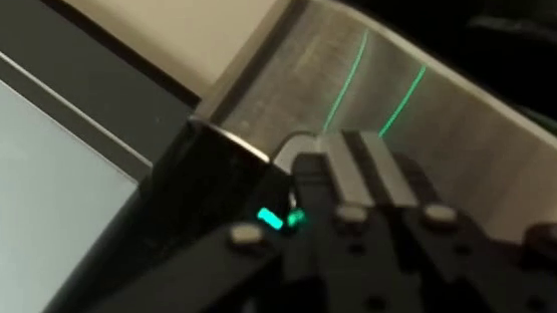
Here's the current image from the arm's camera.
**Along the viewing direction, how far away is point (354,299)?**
4 inches.

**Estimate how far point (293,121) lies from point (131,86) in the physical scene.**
16 inches.

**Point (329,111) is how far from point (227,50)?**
16 inches.

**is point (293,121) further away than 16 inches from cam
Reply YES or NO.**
NO.

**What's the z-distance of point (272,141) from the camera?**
7 inches.

